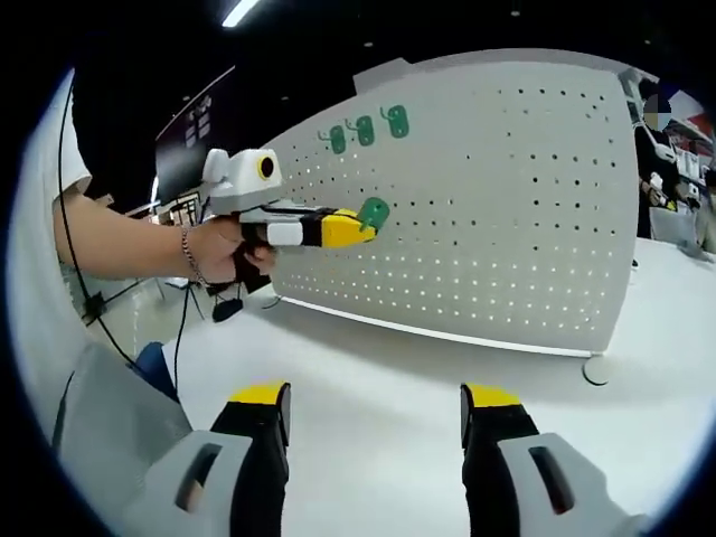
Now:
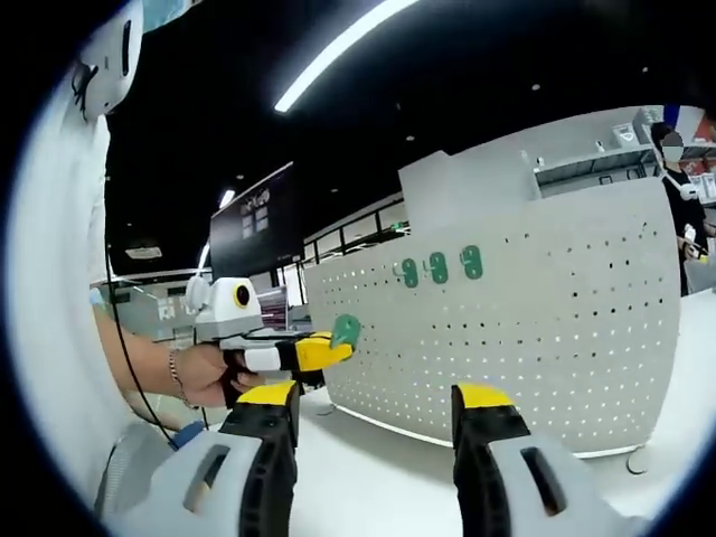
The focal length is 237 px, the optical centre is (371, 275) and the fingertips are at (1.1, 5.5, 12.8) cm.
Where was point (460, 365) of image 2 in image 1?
[410, 247]
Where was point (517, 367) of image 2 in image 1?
[470, 252]
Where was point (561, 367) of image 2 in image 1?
[514, 256]
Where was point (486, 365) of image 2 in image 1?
[437, 248]
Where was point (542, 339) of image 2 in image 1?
[495, 223]
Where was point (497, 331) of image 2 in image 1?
[448, 210]
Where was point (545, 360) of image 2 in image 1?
[499, 246]
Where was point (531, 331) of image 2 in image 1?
[484, 213]
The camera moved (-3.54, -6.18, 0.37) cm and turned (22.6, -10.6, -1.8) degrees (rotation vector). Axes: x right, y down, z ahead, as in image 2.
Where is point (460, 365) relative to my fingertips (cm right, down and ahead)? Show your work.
Match in image 1: (410, 247)
Lens distortion: too large to triangulate
Depth by eye ≈ 31.2 cm
Right of the camera ≈ 13.0 cm
Down from the camera ≈ 13.2 cm
From the fingertips = (right, down, depth) - fingertips = (13.0, 13.2, 31.2) - (1.1, 5.5, 12.8) = (11.9, 7.7, 18.4) cm
Is that point where the fingertips would close? no
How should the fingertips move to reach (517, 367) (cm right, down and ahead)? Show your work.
Match in image 1: (470, 252)
Lens distortion: too large to triangulate
Depth by eye ≈ 25.1 cm
Right of the camera ≈ 19.1 cm
Down from the camera ≈ 12.1 cm
From the fingertips = (right, down, depth) - fingertips = (19.1, 12.1, 25.1) - (1.1, 5.5, 12.8) = (18.0, 6.6, 12.3) cm
Is that point where the fingertips would close? no
